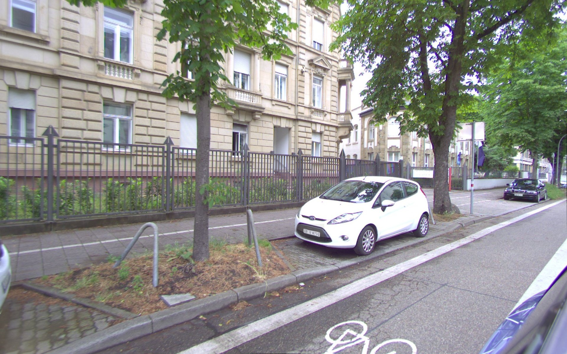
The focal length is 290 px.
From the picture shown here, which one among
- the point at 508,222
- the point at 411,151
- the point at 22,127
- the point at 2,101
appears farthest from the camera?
the point at 411,151

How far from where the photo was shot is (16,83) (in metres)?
10.4

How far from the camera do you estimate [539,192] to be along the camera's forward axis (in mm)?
17325

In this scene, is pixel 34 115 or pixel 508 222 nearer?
pixel 508 222

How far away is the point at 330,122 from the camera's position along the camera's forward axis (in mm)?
21063

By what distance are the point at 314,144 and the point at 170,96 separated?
16562 millimetres

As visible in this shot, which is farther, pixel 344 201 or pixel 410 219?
pixel 410 219

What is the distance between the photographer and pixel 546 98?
2174 centimetres

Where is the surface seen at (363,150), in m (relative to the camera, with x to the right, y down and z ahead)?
(9.69, -2.57, 33.84)

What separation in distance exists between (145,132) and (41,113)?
3583 millimetres

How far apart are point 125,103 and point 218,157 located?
494 centimetres

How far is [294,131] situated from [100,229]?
14102mm

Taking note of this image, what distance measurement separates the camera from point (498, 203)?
1523 cm

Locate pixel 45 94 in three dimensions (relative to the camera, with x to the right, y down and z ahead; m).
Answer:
(-8.71, -2.84, 10.89)

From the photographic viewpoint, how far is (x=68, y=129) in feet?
36.7

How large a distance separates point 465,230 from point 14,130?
15746 mm

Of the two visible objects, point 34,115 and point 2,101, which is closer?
point 2,101

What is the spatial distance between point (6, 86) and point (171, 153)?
6072 mm

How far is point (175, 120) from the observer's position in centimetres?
1408

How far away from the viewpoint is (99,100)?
11856mm

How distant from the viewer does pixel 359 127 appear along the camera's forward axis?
34954mm

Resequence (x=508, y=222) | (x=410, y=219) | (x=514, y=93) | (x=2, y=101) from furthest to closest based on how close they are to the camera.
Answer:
(x=514, y=93), (x=2, y=101), (x=508, y=222), (x=410, y=219)

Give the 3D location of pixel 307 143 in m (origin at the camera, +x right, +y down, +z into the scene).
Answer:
(1.91, -1.97, 19.86)
